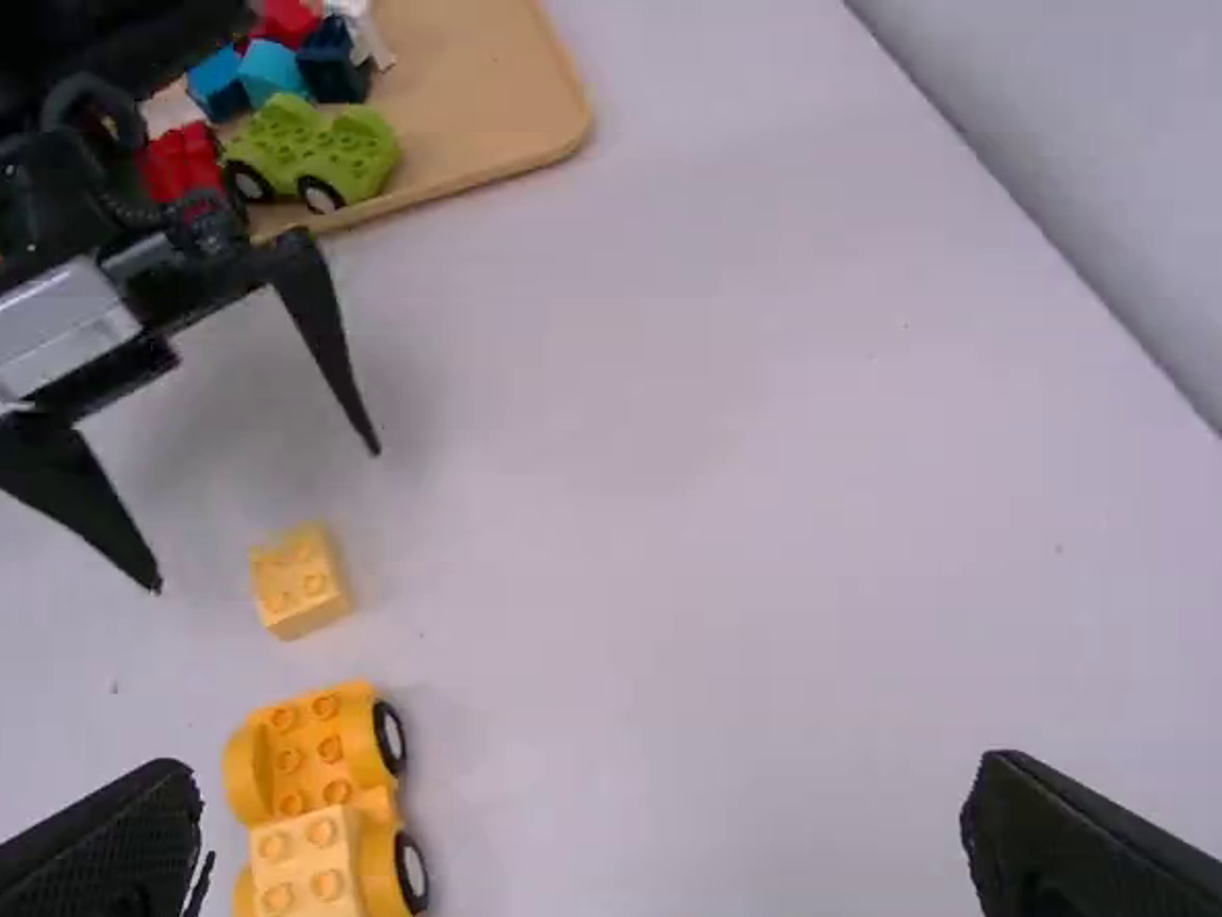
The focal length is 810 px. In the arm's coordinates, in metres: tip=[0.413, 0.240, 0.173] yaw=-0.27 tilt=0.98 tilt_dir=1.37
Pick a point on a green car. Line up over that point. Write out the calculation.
Green car: at (294, 149)
Where the gripper would land: (651, 910)
Gap right in the image ~ -0.179 m
Gap up in the image ~ 0.376 m
Image right, in the arm's axes = (cos(yaw), sin(yaw)) = (cos(-0.27), sin(-0.27)) = (0.964, -0.267)
Image up, in the arm's axes = (-sin(yaw), cos(yaw)) = (0.267, 0.964)
Move = gap right * image right + gap up * image up = -0.179 * (0.964, -0.267) + 0.376 * (0.267, 0.964) = (-0.072, 0.410) m
Target = tip + move = (0.413, 0.240) + (-0.072, 0.410) = (0.341, 0.650) m
Distance to move = sqrt((-0.072)**2 + 0.410**2) = 0.416 m
Lined up before moving (within 0.02 m)? 0.416 >= 0.02, so no
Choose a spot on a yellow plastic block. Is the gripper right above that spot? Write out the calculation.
Yellow plastic block: at (302, 593)
Where the gripper would land: (651, 910)
Gap right in the image ~ -0.136 m
Gap up in the image ~ 0.116 m
Image right, in the arm's axes = (cos(yaw), sin(yaw)) = (cos(-0.27), sin(-0.27)) = (0.964, -0.267)
Image up, in the arm's axes = (-sin(yaw), cos(yaw)) = (0.267, 0.964)
Move = gap right * image right + gap up * image up = -0.136 * (0.964, -0.267) + 0.116 * (0.267, 0.964) = (-0.100, 0.148) m
Target = tip + move = (0.413, 0.240) + (-0.100, 0.148) = (0.313, 0.388) m
Distance to move = sqrt((-0.100)**2 + 0.148**2) = 0.179 m
Lined up (within 0.02 m)? 0.179 >= 0.02, so no
